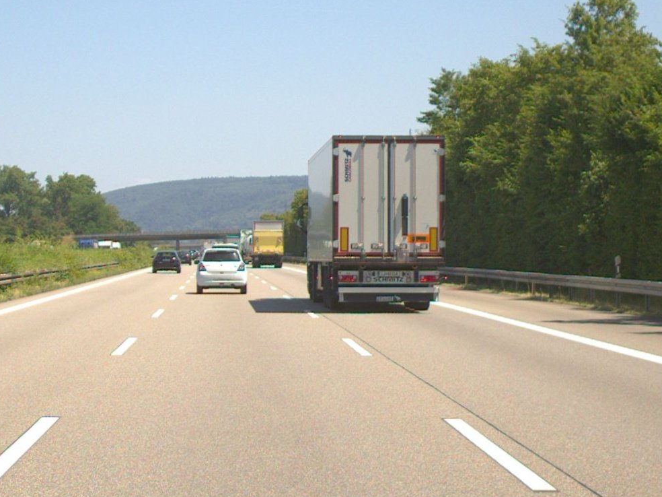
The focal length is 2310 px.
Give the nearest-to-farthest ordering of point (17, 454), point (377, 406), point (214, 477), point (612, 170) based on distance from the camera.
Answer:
1. point (214, 477)
2. point (17, 454)
3. point (377, 406)
4. point (612, 170)

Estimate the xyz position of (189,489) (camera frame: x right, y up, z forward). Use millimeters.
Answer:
(-901, -1525, 14625)

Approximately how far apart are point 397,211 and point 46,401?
100.0ft

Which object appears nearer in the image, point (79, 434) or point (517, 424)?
point (79, 434)

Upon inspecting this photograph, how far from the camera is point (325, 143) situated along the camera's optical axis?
52.2 meters

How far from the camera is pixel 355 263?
52135 mm

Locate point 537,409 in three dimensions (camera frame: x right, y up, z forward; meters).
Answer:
(1.92, -1.48, 21.52)

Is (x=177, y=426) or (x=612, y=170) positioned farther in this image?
(x=612, y=170)

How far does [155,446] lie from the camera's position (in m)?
17.3

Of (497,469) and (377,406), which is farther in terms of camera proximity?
(377,406)

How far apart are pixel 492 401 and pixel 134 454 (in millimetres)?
6511

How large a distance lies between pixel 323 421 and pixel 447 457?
3308 millimetres

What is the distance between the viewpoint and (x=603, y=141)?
78.8m

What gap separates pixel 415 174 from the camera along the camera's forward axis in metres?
52.0

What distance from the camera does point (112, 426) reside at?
1913 cm

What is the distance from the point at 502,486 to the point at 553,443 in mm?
3305

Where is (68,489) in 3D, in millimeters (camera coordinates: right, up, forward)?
(-1629, -1492, 14296)

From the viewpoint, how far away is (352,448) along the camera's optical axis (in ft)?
56.7

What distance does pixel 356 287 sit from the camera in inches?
2148

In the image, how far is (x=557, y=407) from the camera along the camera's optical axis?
847 inches

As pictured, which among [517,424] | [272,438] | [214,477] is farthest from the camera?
[517,424]

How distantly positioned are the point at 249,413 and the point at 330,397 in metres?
2.19

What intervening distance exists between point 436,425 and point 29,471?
5020mm
